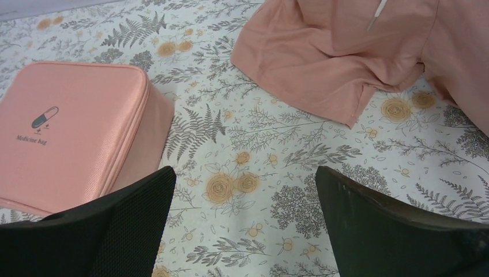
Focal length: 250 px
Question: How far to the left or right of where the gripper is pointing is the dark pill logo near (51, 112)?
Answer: left: 27.1 cm

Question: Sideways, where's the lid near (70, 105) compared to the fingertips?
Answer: left: 24.4 cm

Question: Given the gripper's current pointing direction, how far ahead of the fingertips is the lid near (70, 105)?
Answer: roughly 17.6 cm

